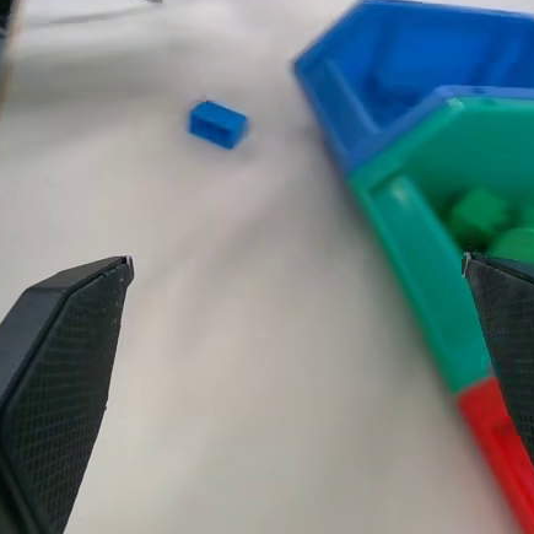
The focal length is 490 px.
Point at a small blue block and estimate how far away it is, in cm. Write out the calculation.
Pixel: (220, 125)
Edges: (190, 113), (242, 134)
Span in pixels = √((242 - 190)² + (134 - 113)²) = 56 px
Actual span ≈ 3.4 cm
Distance from the camera = focal length × actual span / span in pixels = 490 × 3.4 / 56 = 29.8 cm
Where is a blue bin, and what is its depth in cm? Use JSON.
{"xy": [371, 76], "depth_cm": 33.1}
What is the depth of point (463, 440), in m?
0.189
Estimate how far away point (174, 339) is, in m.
0.201
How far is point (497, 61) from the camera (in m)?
0.350
